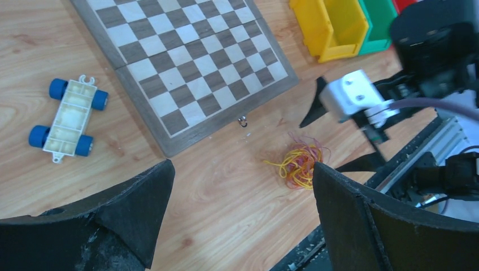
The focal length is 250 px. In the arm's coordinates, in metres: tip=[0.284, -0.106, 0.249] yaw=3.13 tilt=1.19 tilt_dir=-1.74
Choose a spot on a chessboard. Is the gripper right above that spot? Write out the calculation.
Chessboard: pixel (194, 53)
Spot straight below the gripper: (180, 188)
Offset right in the picture ≈ -0.001 m
Offset up in the picture ≈ 0.211 m
Picture right, in the arm's axes = (cos(yaw), sin(yaw)) = (cos(3.13), sin(3.13)) = (-1.000, 0.012)
Picture up, in the arm's axes = (-sin(yaw), cos(yaw)) = (-0.012, -1.000)
Move = offset right × picture right + offset up × picture up = -0.001 × (-1.000, 0.012) + 0.211 × (-0.012, -1.000) = (-0.002, -0.211) m
Target = tip + move = (0.284, -0.106) + (-0.002, -0.211) = (0.282, -0.317) m
Distance to move = √((-0.002)² + (-0.211)²) = 0.211 m
Lined up (within 0.02 m)? 0.211 ≥ 0.02, so no
